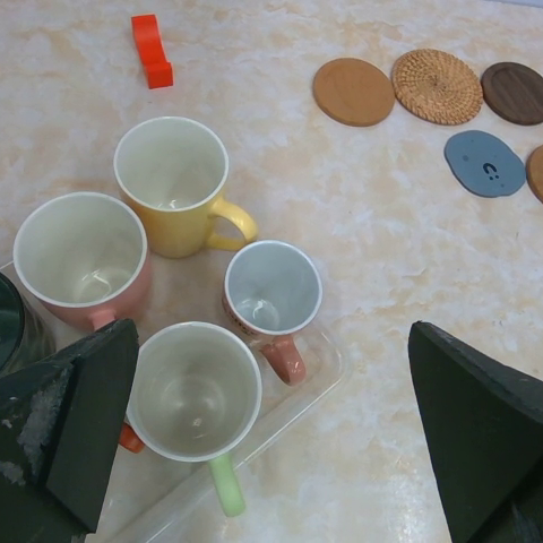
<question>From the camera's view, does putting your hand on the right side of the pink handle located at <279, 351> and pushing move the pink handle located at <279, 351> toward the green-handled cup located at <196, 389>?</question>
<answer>yes</answer>
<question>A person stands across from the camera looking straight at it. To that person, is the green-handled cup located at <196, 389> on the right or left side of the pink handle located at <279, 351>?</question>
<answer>right</answer>
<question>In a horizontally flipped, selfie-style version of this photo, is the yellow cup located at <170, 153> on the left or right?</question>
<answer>right</answer>
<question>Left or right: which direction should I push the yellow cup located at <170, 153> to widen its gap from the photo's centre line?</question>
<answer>left</answer>
